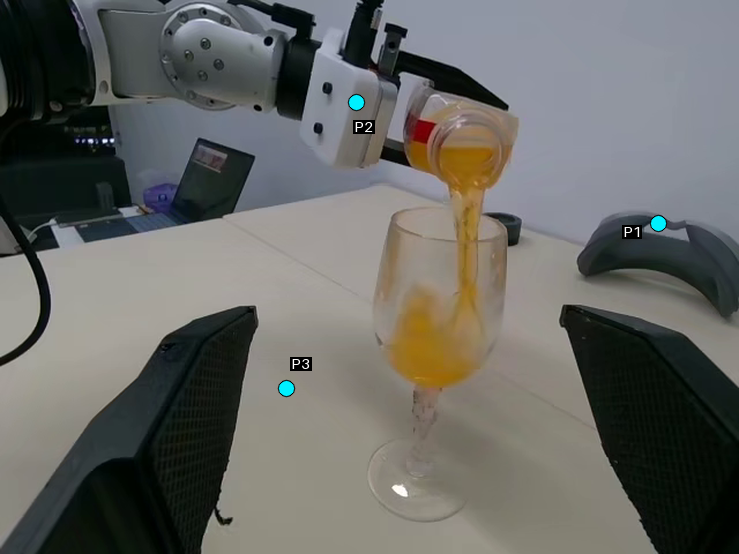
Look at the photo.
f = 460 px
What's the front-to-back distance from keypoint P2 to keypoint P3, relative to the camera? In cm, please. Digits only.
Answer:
15.2
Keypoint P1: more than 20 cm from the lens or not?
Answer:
yep
